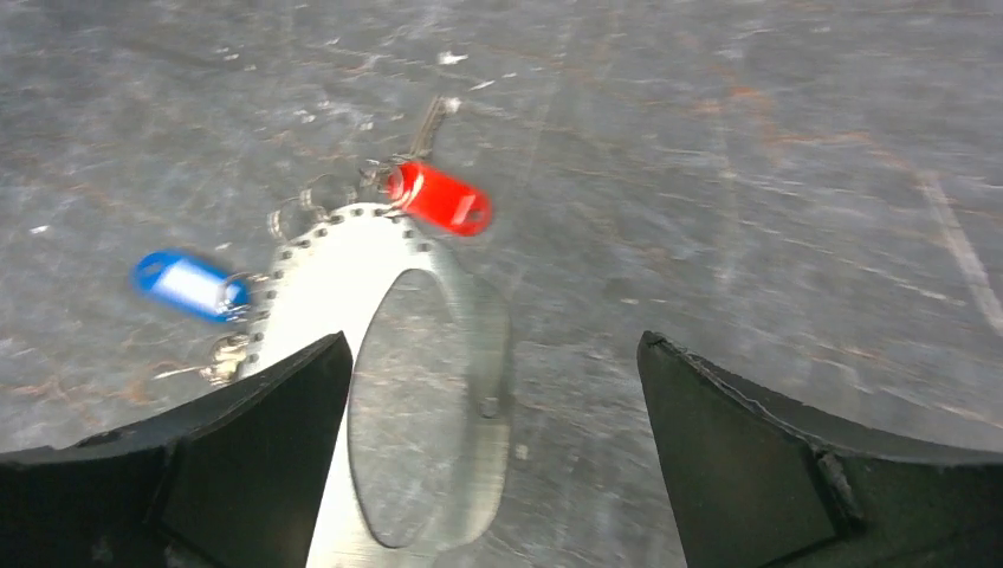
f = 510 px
A vertical partition drawn in the image halfway between the blue key seen at (175, 278) and the red key seen at (429, 194) splits the picture in two. Which part holds the blue key seen at (175, 278): right or left? left
Tap the red key seen at (429, 194) on its side farthest from the blue key seen at (175, 278). Does it scoot right or left as the camera sees it? left
